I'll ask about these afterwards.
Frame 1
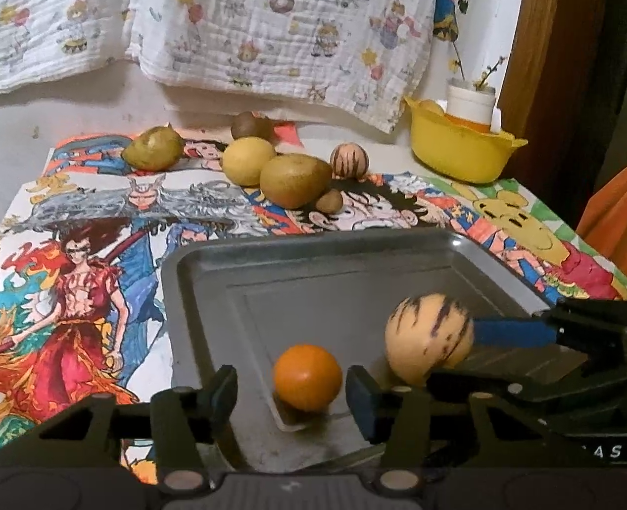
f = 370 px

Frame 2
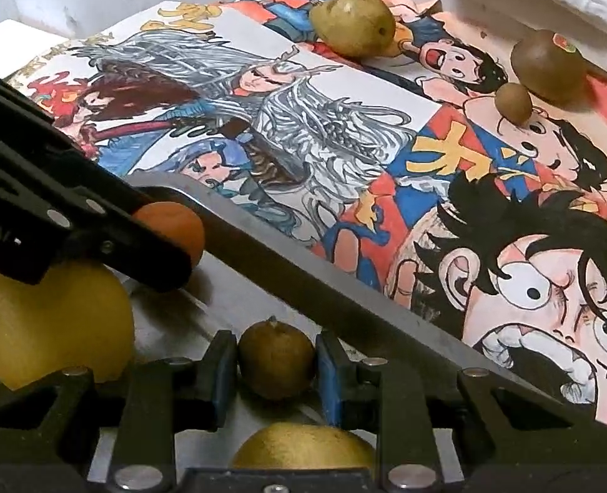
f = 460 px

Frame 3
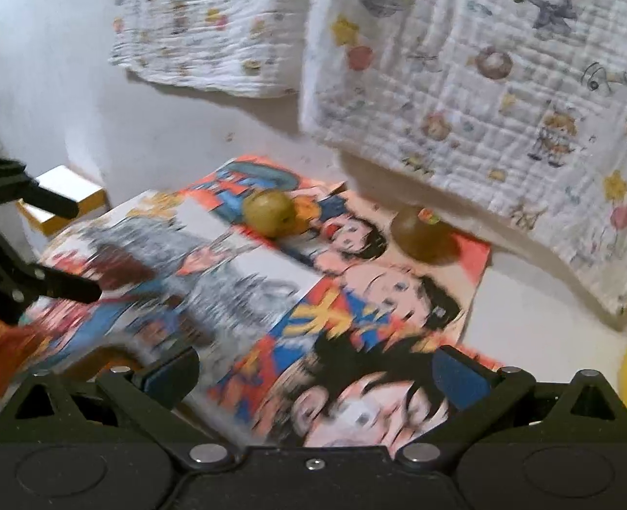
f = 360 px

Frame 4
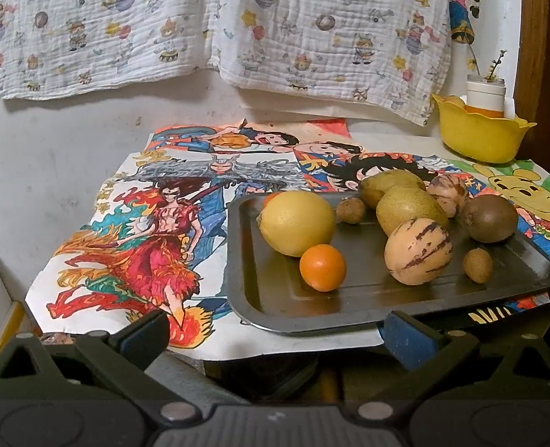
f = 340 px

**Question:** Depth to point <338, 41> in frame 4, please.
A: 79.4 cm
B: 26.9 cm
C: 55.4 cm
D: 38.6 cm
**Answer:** C

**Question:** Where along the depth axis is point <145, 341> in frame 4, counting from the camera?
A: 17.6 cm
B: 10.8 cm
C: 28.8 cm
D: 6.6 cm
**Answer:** B

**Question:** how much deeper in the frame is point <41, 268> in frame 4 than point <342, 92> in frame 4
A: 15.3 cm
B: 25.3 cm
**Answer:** A

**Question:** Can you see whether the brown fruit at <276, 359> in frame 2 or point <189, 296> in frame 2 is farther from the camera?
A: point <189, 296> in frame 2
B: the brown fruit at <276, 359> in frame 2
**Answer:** A

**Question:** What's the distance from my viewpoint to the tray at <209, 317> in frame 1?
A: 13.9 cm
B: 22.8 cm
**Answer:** B

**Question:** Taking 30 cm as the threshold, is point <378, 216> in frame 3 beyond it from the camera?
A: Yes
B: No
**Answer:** A

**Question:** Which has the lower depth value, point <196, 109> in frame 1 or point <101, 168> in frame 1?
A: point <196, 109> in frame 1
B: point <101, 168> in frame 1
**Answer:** B

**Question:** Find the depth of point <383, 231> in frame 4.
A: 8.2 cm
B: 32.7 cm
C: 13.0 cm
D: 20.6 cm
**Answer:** B

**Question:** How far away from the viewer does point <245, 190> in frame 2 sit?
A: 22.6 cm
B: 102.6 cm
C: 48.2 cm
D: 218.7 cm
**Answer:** A

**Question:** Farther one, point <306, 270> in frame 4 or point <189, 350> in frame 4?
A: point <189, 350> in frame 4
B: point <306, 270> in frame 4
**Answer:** B

